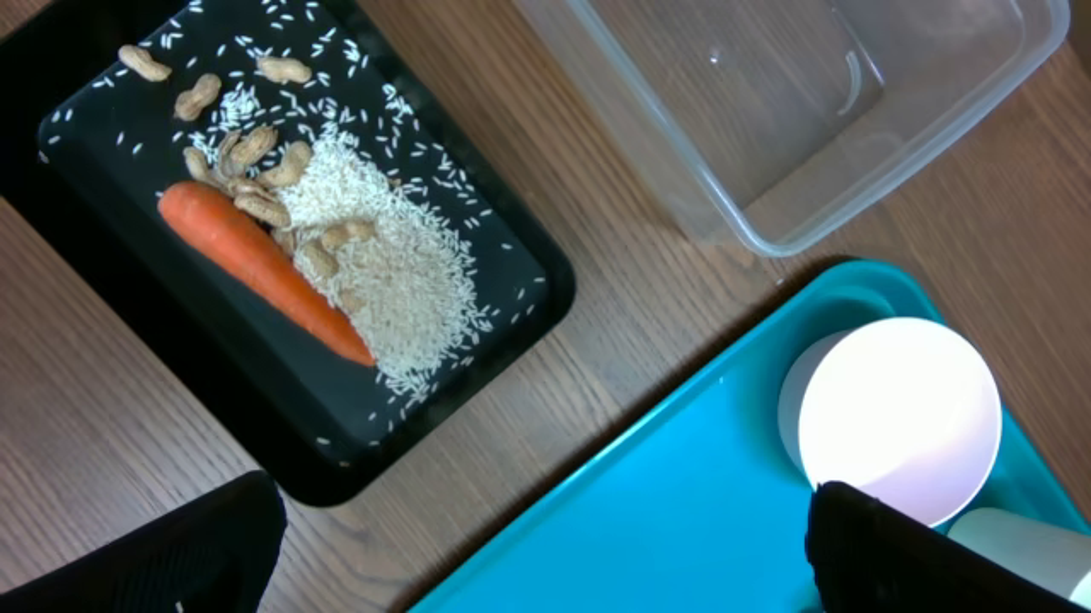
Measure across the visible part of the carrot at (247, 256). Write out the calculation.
Real span ≈ 13.2 cm
Edge pixels: (171, 187), (366, 365)
Apparent span = √((366 - 171)² + (365 - 187)²) = 264 px
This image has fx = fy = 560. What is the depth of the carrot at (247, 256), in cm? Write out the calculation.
Distance = focal length × real span / apparent span = 560 × 13.2 / 264 = 28.0 cm
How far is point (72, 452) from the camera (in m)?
0.304
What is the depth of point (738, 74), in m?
0.330
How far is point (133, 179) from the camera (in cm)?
29.7
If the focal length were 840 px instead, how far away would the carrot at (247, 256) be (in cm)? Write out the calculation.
Distance = focal length × real span / apparent span = 840 × 13.2 / 264 = 42.0 cm
